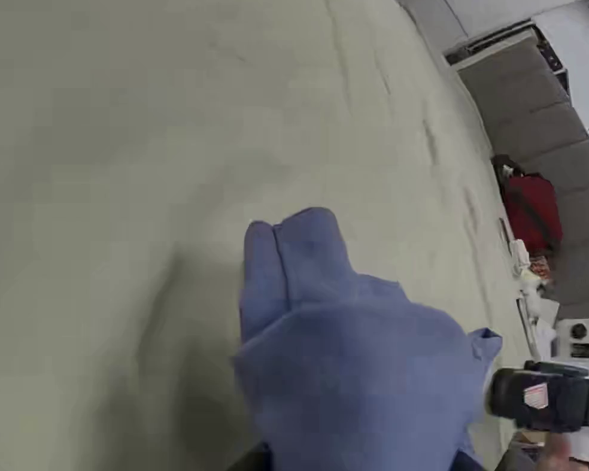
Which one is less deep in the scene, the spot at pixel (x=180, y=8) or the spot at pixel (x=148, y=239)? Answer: the spot at pixel (x=148, y=239)
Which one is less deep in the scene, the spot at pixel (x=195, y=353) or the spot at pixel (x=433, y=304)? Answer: the spot at pixel (x=195, y=353)
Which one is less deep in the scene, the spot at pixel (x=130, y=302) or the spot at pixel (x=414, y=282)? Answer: the spot at pixel (x=130, y=302)
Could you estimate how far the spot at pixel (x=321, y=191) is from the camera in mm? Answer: about 201 mm
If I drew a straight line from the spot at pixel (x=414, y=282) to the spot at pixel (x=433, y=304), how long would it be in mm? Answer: about 33 mm
